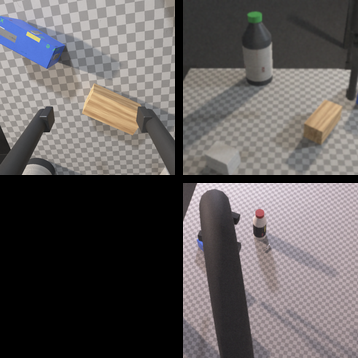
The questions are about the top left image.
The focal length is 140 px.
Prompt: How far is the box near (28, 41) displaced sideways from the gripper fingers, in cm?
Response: Left: 7.6 centimeters.

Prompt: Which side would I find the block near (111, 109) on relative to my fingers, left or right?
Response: Right.

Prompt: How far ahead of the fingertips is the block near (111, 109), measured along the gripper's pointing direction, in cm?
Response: 6.1 centimeters.

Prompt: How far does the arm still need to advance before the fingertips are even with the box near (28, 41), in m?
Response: 0.058 meters.

